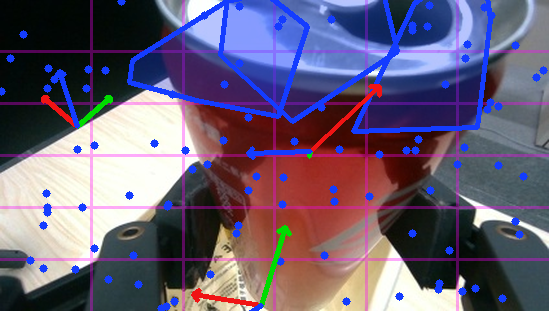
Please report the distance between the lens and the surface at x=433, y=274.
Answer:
Approximately 74 mm.
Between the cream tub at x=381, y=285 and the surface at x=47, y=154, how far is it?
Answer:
Approximately 499 mm.
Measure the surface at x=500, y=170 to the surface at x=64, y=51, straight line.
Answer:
Approximately 1722 mm.
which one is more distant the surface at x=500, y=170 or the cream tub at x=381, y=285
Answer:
The surface at x=500, y=170.
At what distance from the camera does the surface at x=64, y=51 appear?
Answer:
Approximately 886 mm.
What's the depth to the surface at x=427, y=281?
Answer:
Approximately 75 mm.
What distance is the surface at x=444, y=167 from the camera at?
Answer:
Approximately 1224 mm.
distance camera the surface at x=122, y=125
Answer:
Approximately 473 mm.
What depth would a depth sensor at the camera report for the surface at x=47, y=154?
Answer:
Approximately 430 mm.
